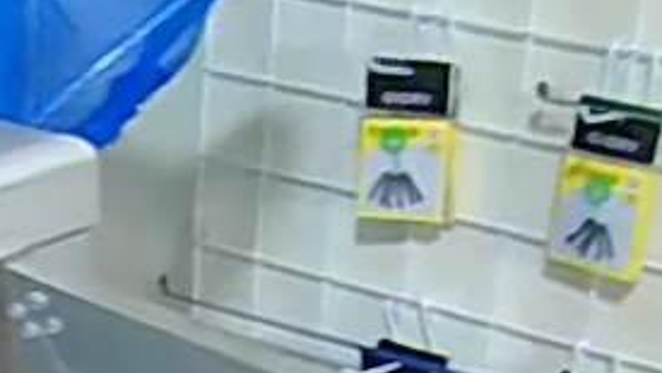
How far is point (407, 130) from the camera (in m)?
0.786
